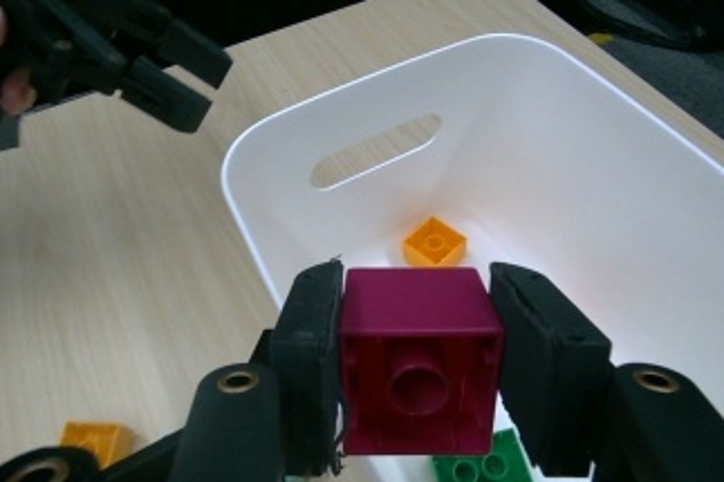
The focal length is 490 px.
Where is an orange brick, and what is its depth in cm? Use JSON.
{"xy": [433, 243], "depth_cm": 33.4}
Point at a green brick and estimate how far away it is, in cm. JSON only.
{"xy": [480, 471], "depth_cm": 25.3}
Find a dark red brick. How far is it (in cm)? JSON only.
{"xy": [415, 357], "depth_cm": 8.9}
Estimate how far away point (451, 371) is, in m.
0.094
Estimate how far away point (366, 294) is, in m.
0.101
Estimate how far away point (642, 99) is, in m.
0.437
